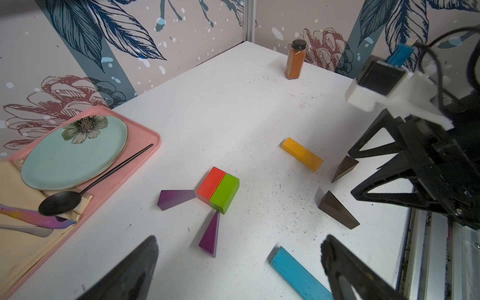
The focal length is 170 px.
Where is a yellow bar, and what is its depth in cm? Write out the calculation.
Position in the image: (290, 146)
Edge pixels: (284, 142), (319, 166)
Apparent span = √((319 − 284)² + (166 − 142)²) = 42 px
Physical span ≈ 9.0 cm
Depth = focal length × physical span / apparent span = 170 × 9.0 / 42 = 36.4 cm
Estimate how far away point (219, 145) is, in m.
0.409
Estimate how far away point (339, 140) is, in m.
0.420
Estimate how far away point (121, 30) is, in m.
0.457
